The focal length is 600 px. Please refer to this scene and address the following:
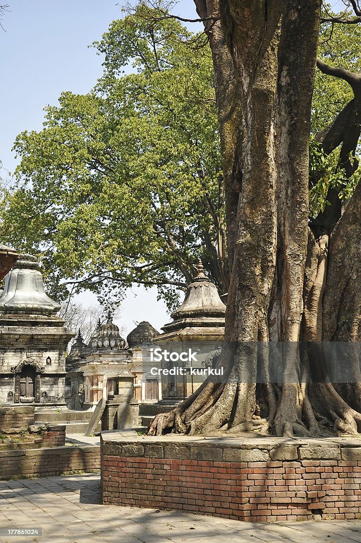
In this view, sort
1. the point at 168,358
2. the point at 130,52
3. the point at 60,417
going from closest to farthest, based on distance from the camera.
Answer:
the point at 168,358, the point at 60,417, the point at 130,52

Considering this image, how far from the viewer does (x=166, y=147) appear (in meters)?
22.7

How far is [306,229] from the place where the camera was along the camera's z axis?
319 inches

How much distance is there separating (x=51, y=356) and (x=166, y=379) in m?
5.65

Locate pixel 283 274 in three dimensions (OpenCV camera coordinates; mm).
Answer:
(1391, 40, 8172)

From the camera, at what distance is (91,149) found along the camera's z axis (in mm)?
24125

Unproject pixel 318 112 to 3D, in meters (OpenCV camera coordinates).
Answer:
(5.11, -5.89, 22.30)

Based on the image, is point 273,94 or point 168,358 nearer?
point 273,94

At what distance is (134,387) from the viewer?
21.7 meters

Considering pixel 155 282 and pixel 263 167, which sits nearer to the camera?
pixel 263 167

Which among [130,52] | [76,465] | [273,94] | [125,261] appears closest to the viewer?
[273,94]

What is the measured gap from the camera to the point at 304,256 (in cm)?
813

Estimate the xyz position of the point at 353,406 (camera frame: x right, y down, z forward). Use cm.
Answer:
(229, 179, 798)

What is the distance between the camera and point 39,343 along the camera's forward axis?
18.6 m

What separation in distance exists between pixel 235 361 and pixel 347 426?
5.22 feet

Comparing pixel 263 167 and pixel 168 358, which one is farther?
pixel 168 358

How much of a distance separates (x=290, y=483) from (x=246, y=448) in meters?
0.60

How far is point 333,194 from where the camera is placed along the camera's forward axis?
969cm

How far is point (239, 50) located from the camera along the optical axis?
827 centimetres

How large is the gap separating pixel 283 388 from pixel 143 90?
19.9m

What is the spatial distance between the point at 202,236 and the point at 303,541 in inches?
783

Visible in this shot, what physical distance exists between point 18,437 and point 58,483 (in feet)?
5.10

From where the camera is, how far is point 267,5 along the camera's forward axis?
7.88 metres
